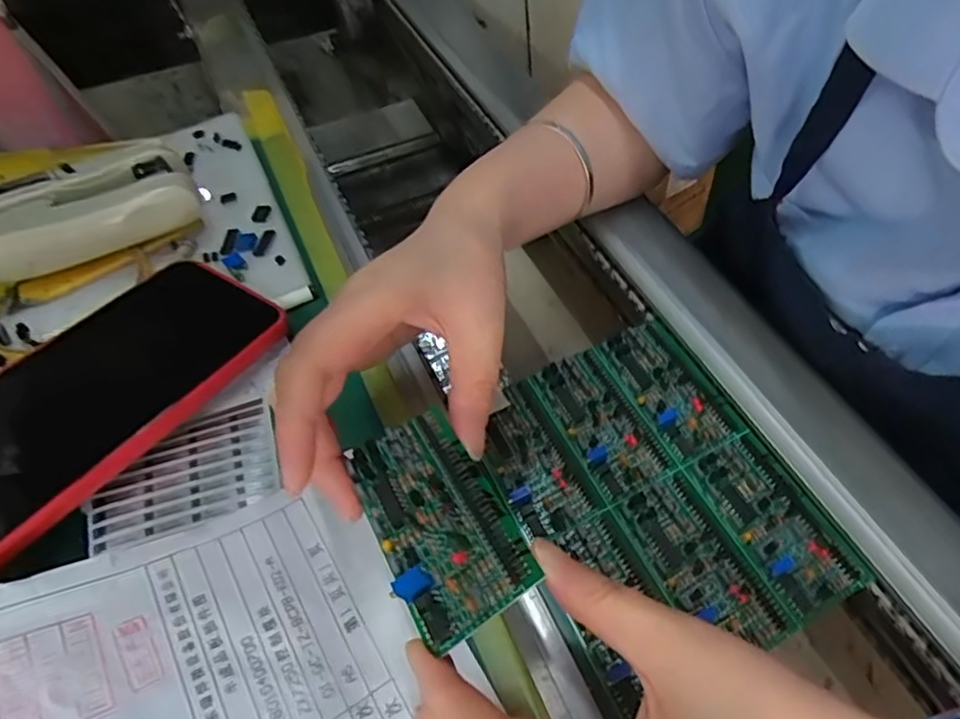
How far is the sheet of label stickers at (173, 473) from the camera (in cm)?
27.3
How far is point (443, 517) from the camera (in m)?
0.200
